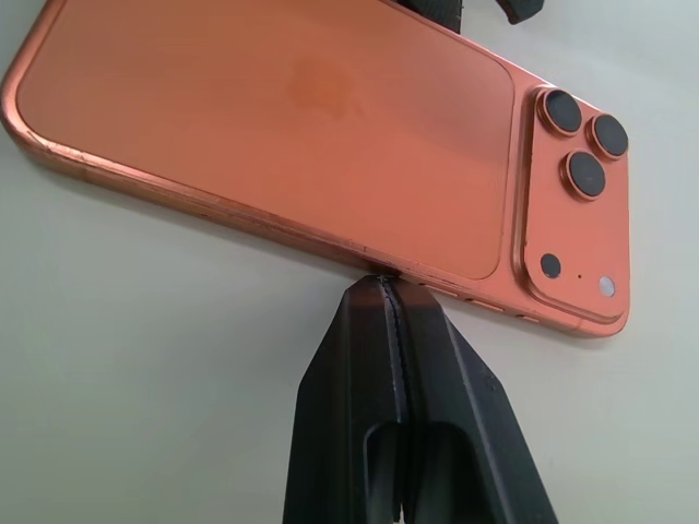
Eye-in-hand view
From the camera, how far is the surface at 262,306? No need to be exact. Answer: 9 centimetres
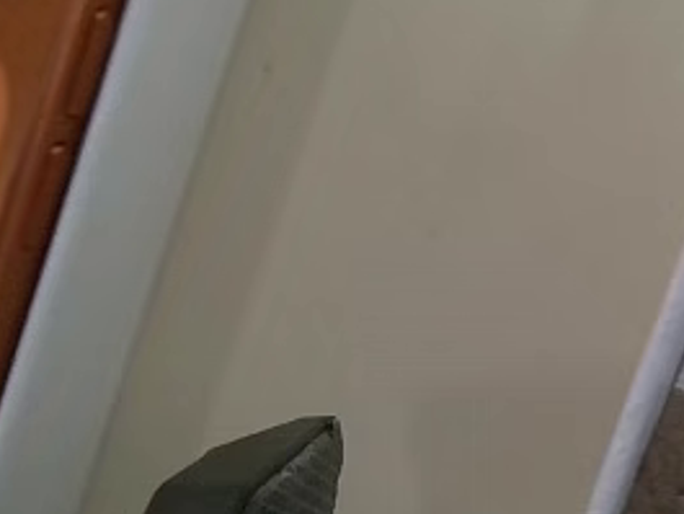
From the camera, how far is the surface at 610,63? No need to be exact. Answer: 11 centimetres
